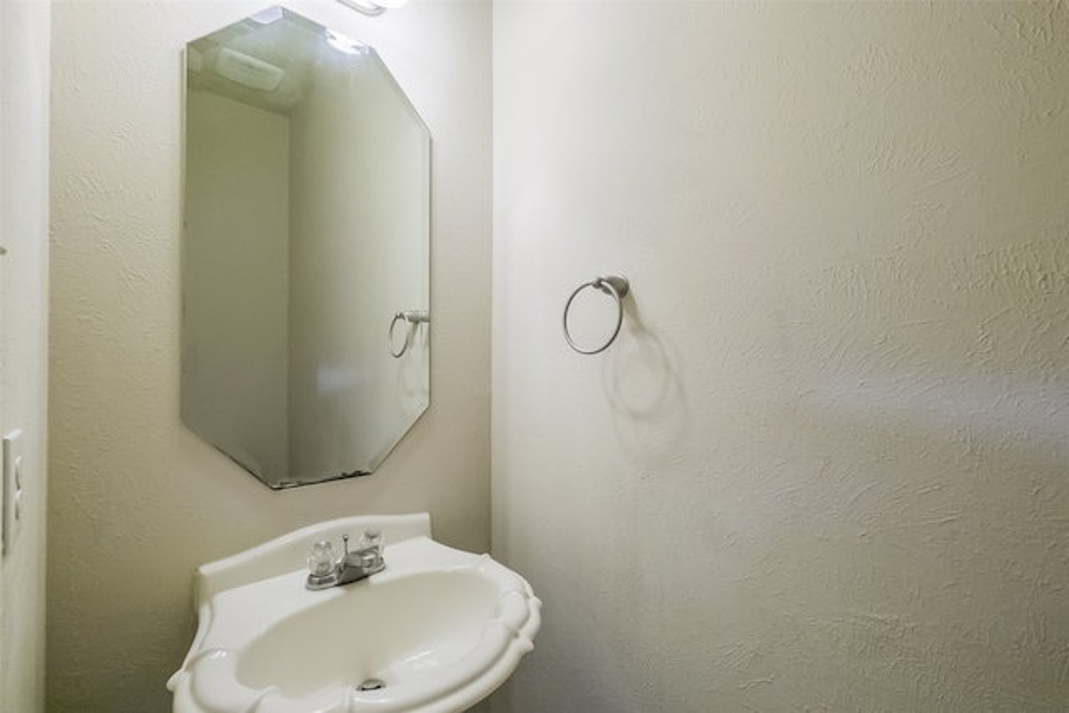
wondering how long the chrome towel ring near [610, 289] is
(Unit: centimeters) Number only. 16.2
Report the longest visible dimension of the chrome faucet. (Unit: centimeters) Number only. 15.0
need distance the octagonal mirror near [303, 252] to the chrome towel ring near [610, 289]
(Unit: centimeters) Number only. 61.4
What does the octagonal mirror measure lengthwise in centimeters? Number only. 92.5
